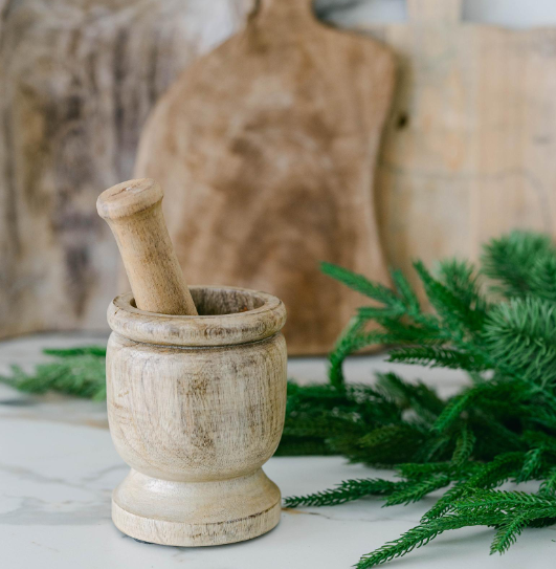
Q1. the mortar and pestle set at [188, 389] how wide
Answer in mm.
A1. About 94 millimetres

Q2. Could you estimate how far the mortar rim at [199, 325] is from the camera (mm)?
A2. About 584 millimetres

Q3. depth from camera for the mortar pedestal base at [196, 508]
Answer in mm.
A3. About 615 millimetres

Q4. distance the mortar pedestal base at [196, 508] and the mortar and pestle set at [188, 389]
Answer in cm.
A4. About 7.2 centimetres

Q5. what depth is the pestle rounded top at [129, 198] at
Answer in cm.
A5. About 59.2 centimetres

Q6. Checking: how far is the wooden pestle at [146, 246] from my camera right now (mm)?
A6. About 615 millimetres

